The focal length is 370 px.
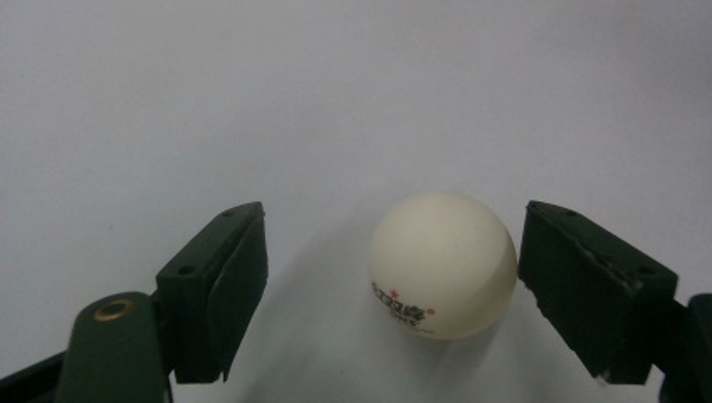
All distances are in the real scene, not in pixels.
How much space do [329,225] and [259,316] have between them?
1.50 inches

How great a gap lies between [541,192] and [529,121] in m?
0.038

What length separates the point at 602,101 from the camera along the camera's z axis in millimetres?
172

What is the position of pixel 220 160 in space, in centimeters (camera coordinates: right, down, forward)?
(-5.3, -1.6, 14.2)

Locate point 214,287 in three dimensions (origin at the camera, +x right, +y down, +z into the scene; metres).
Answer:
(-0.026, 0.016, 0.066)

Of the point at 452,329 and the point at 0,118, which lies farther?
the point at 0,118

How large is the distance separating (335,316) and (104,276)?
75 mm

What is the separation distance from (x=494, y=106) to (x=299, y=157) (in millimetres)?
92

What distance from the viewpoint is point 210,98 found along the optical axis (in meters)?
0.159

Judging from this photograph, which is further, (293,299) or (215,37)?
(215,37)

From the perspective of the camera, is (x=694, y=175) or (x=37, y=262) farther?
(x=694, y=175)

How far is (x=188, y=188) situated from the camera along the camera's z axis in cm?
13.4

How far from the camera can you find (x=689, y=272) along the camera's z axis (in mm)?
127

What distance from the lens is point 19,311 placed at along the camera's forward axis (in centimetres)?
10.9

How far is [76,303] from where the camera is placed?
0.111m

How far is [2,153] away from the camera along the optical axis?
0.138 m

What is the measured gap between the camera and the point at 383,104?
0.534ft

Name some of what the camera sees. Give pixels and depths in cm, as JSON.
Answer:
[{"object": "ball", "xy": [442, 266], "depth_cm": 8.4}]
